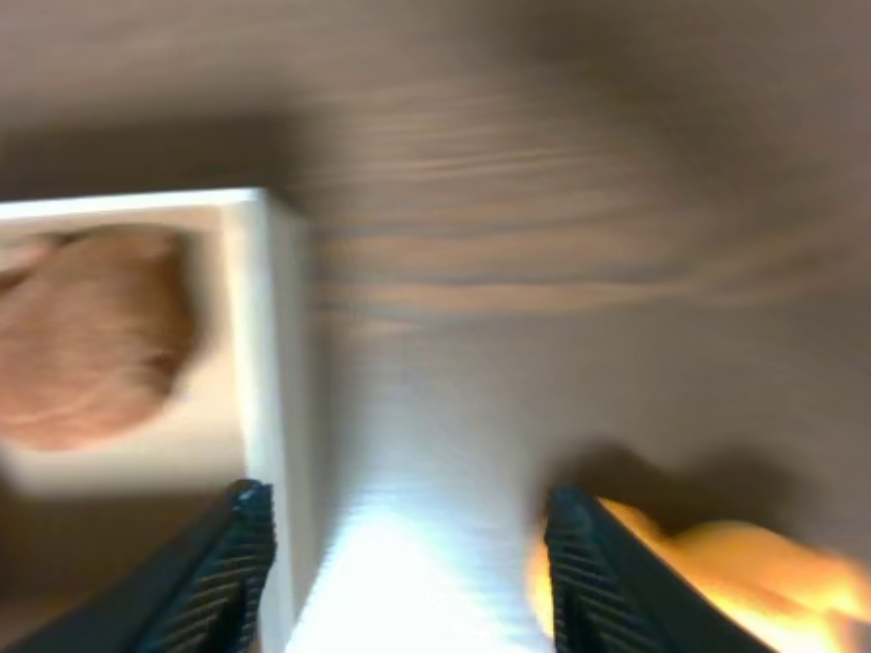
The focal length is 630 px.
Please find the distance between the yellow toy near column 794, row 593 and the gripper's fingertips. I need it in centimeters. 25.3 cm.
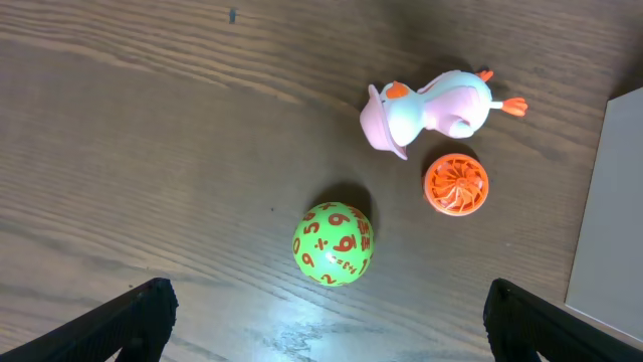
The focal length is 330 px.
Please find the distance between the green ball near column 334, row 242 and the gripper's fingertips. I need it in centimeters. 14.0 cm.
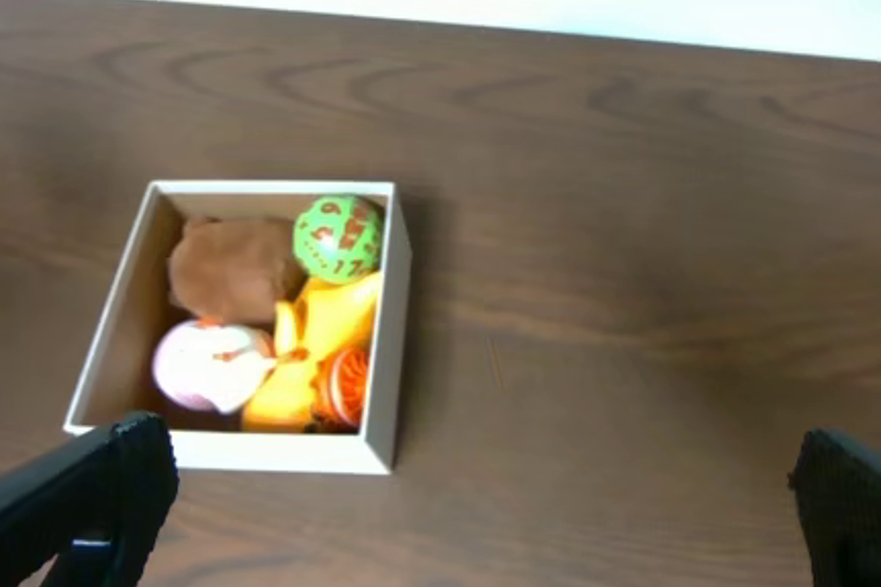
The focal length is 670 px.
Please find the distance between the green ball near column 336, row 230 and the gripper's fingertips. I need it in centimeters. 38.0 cm.
